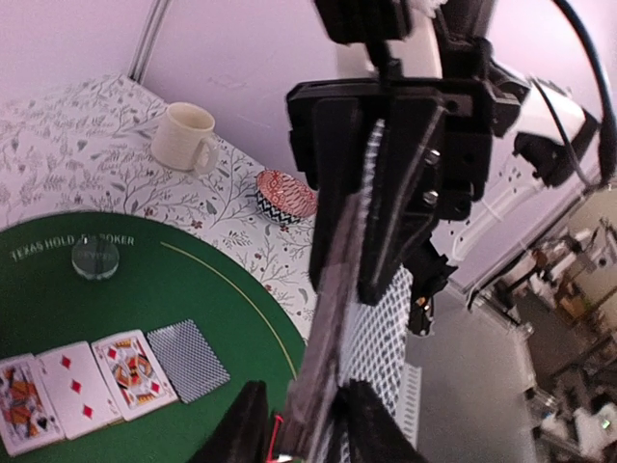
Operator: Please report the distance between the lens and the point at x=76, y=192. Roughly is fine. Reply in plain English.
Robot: It's 38 cm away.
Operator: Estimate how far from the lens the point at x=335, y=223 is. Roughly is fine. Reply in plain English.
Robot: Roughly 11 cm.
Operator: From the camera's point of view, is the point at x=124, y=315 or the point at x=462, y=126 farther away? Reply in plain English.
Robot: The point at x=124, y=315.
